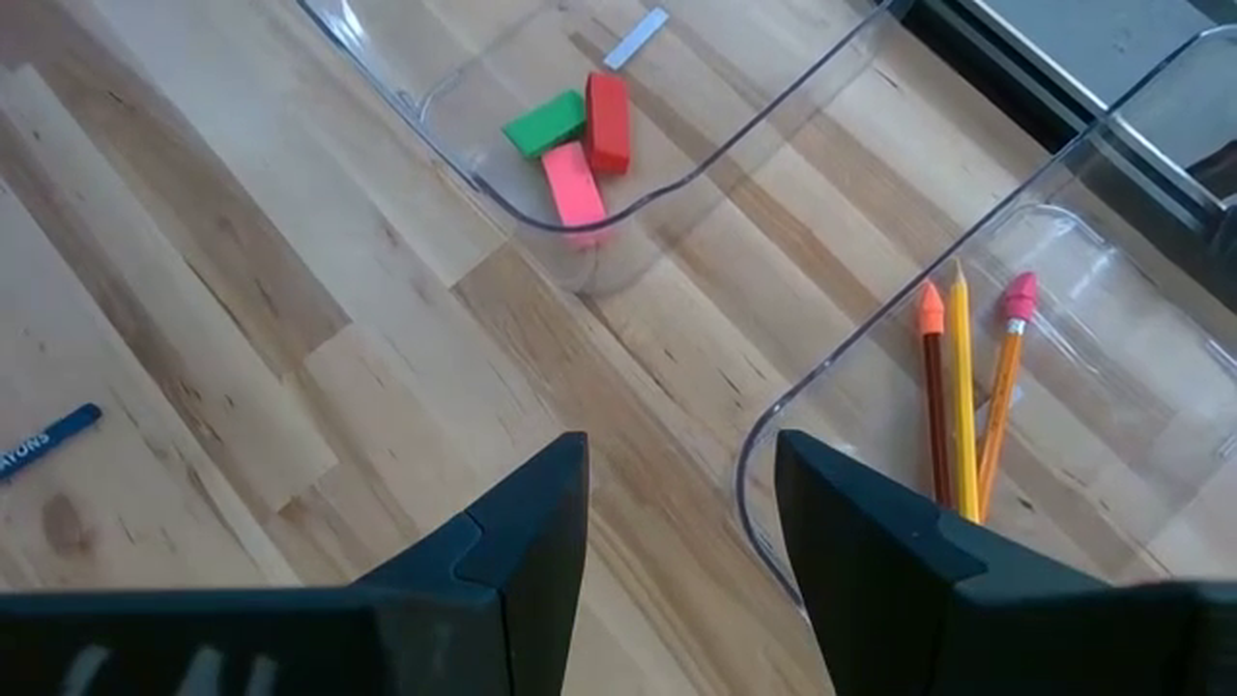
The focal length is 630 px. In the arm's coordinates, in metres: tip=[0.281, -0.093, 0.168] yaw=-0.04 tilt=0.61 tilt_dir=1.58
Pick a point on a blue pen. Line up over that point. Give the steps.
Blue pen: at (28, 453)
Where the gripper would land: (667, 493)
Gap right in the image ≈ -0.292 m
Gap up in the image ≈ 0.016 m
Image right, in the arm's axes = (cos(yaw), sin(yaw)) = (cos(-0.04), sin(-0.04)) = (0.999, -0.040)
Image up, in the arm's axes = (-sin(yaw), cos(yaw)) = (0.040, 0.999)
Move = gap right × image right + gap up × image up = -0.292 × (0.999, -0.040) + 0.016 × (0.040, 0.999) = (-0.291, 0.028) m
New position = tip + move = (0.281, -0.093) + (-0.291, 0.028) = (-0.010, -0.065) m
Length of the move = √((-0.291)² + 0.028²) = 0.292 m
Lined up before moving (within 0.02 m)? 0.292 ≥ 0.02, so no
